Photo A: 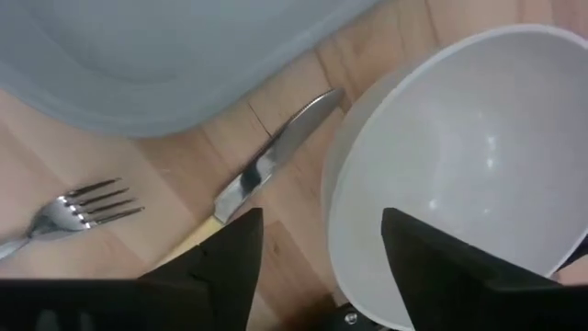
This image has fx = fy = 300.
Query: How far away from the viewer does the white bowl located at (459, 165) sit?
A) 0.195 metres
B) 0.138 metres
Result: A
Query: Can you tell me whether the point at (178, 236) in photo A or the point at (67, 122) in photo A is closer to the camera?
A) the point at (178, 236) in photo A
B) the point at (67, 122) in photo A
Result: B
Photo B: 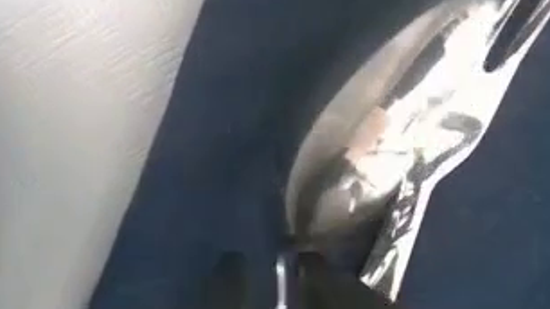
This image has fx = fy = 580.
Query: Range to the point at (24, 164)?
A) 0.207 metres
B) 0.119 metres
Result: B
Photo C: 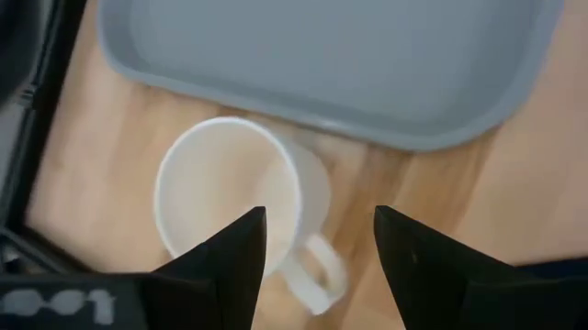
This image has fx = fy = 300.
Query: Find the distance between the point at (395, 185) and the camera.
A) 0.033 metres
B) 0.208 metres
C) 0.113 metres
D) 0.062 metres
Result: B
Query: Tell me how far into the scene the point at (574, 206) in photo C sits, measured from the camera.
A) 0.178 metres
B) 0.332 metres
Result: A
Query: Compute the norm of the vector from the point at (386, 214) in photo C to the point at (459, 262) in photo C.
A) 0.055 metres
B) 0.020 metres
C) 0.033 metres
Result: C
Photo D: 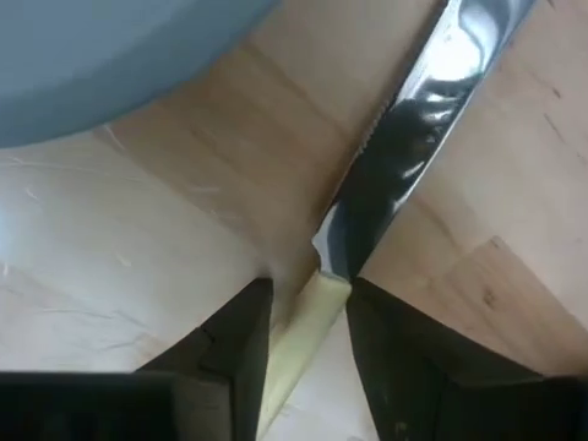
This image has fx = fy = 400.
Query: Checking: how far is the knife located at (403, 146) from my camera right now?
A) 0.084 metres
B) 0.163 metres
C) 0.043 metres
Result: A
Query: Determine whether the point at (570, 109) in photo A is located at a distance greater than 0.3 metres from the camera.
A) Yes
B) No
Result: B
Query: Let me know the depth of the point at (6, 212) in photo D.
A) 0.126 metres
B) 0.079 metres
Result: B
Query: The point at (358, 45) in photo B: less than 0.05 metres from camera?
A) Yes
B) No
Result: B
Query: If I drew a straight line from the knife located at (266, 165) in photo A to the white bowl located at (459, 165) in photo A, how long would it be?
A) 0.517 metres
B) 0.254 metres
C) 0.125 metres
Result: C
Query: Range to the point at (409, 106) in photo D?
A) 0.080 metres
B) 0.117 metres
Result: A
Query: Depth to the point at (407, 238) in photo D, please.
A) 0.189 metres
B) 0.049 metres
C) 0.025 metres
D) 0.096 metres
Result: D
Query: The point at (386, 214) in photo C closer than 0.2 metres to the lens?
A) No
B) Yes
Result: B
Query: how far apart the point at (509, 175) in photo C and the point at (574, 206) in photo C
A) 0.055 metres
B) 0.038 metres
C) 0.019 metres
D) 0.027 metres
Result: B
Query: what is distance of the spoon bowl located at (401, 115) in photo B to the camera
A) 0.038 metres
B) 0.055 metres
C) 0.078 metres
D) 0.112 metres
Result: D
